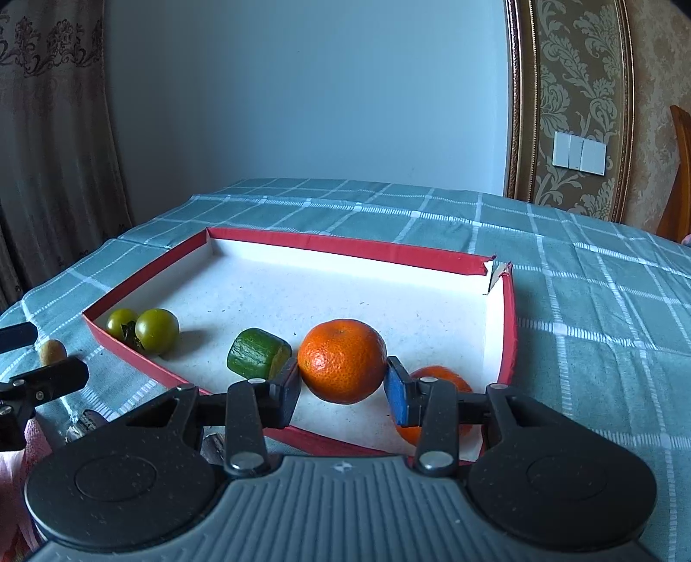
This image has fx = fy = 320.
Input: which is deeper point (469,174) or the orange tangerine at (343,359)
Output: Point (469,174)
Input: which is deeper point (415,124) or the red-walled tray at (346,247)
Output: Point (415,124)
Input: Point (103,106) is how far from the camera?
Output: Roughly 0.746 m
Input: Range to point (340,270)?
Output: Roughly 0.309 m
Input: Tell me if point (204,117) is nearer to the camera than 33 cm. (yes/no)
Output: No
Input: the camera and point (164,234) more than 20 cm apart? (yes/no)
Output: Yes
